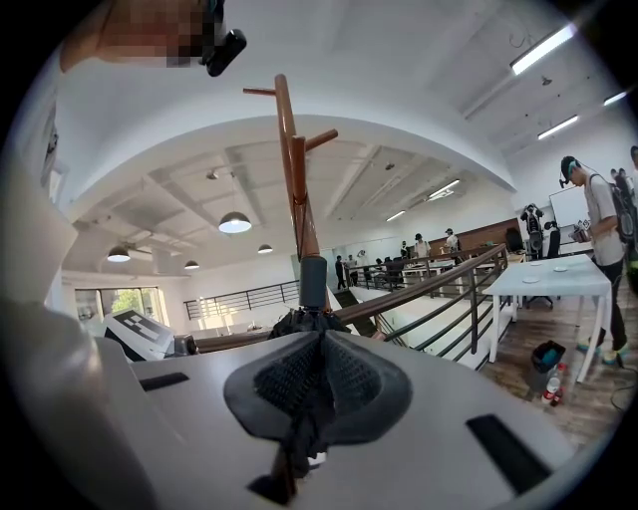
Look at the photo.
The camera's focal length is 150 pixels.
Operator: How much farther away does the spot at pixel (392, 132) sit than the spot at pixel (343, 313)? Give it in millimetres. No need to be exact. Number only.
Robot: 300
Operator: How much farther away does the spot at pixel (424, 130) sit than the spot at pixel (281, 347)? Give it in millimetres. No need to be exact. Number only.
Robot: 968
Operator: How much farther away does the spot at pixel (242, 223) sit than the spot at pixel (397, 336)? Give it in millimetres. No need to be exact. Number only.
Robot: 1511
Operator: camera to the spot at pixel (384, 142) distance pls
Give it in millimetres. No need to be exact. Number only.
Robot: 1121
